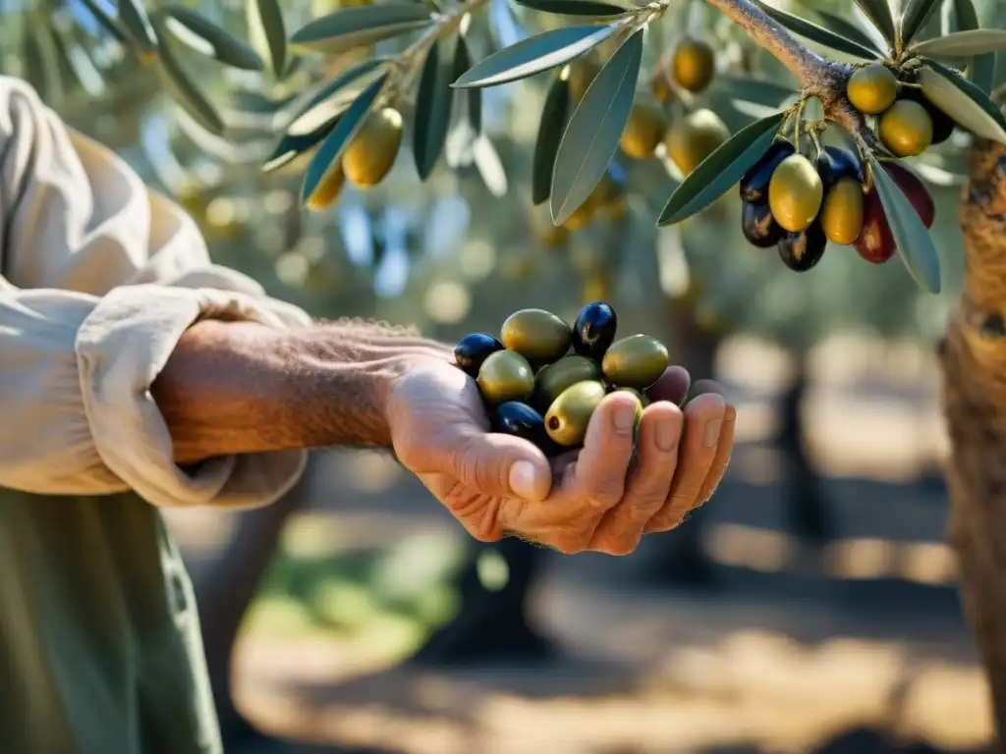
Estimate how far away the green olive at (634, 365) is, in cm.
92.6
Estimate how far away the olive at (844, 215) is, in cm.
93.8
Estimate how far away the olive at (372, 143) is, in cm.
103.8
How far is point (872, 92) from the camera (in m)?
0.91
